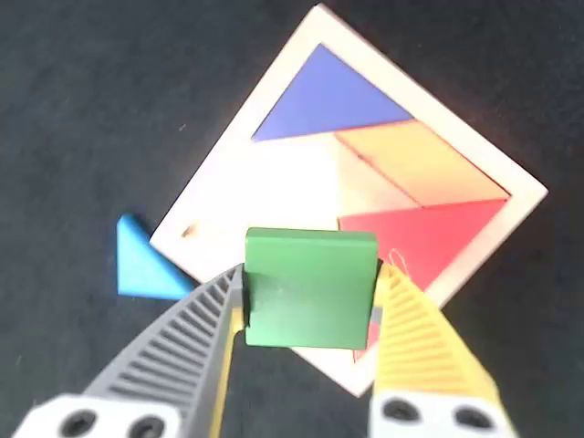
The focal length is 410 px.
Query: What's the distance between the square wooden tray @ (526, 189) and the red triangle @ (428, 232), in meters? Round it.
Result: 0.04 meters
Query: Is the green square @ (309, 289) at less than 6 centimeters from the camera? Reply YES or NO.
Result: NO
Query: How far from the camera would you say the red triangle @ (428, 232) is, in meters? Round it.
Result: 0.18 meters
